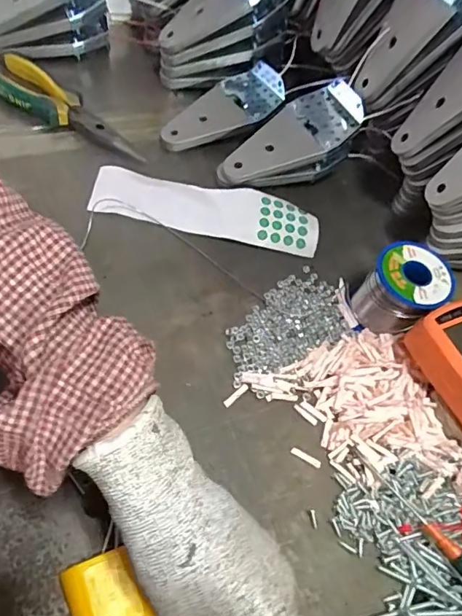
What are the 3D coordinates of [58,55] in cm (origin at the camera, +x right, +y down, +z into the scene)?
(-19.7, -27.3, 52.8)

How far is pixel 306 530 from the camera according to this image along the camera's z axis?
1.077ft

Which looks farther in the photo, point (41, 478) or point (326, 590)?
point (326, 590)

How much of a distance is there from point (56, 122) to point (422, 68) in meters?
0.353

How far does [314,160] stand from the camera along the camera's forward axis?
1.612 ft

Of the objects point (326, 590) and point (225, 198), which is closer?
point (326, 590)

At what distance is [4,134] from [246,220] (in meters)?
0.263

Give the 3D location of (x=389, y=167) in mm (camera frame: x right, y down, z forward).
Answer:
(167, -146, 549)

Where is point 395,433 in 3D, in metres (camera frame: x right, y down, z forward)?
(0.126, 0.103, 0.366)

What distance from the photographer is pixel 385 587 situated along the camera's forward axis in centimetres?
31.9

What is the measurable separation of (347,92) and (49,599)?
0.516 meters

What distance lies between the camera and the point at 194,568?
19.9 centimetres

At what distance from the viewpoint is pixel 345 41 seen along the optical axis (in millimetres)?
510

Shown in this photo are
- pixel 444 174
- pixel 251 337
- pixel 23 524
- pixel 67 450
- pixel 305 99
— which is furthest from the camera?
pixel 305 99

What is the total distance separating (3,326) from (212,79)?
44.8 cm

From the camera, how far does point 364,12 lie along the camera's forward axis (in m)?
0.490

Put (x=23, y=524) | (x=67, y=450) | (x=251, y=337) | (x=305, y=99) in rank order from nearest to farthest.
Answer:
1. (x=67, y=450)
2. (x=23, y=524)
3. (x=251, y=337)
4. (x=305, y=99)

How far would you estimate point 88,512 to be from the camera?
29.0cm

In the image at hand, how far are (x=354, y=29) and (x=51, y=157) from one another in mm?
323

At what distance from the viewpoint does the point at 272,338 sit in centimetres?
40.5

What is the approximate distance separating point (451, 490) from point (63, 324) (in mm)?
320

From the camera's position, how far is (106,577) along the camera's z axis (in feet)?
0.842

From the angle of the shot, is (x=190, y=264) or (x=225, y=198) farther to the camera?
(x=225, y=198)
